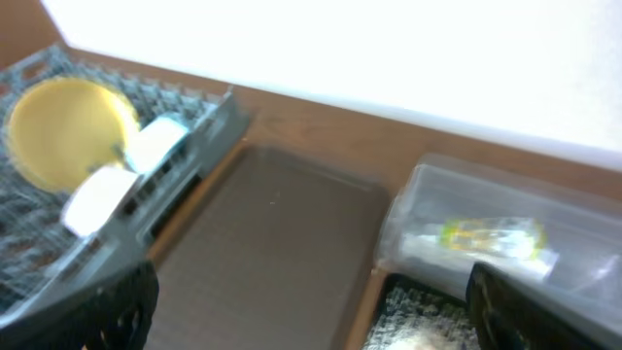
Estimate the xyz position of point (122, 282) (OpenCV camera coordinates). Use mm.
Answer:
(-48, 28, 82)

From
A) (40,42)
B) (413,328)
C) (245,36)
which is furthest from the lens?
(40,42)

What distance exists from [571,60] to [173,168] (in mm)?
644

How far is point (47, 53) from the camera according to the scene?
0.71 meters

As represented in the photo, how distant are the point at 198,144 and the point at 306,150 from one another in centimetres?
20.4

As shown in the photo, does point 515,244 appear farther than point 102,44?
No

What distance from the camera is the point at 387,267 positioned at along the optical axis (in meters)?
0.46

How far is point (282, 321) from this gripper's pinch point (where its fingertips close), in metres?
0.36

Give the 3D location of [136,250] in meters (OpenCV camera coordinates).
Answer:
(-0.257, 0.115, 0.470)

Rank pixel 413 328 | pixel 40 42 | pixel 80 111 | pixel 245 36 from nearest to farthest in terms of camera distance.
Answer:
pixel 413 328 < pixel 80 111 < pixel 245 36 < pixel 40 42

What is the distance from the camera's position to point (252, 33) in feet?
2.18

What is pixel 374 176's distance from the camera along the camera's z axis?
580mm

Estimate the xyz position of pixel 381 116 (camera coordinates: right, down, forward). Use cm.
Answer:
(16.0, -12.5, 68.9)

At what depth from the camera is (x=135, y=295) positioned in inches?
3.37

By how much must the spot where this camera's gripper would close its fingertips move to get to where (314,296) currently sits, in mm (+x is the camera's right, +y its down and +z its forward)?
(9, 135, 343)

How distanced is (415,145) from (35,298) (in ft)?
2.05

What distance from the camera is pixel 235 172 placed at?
1.927ft

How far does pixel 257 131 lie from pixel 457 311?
1.578 feet

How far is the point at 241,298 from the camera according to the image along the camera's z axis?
0.44 metres

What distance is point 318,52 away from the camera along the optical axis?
636 mm

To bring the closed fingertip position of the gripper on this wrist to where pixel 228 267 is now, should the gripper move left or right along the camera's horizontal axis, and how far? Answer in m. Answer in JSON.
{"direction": "left", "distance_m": 0.117}

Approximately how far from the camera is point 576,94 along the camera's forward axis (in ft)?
1.67

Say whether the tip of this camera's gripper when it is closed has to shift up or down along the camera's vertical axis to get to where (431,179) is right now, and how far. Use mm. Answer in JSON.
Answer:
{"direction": "up", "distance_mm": 26}

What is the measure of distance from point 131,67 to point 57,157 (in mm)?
458

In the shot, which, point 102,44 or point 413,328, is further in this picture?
point 102,44

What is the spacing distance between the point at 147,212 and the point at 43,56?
20.83 inches

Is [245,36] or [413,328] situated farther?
[245,36]
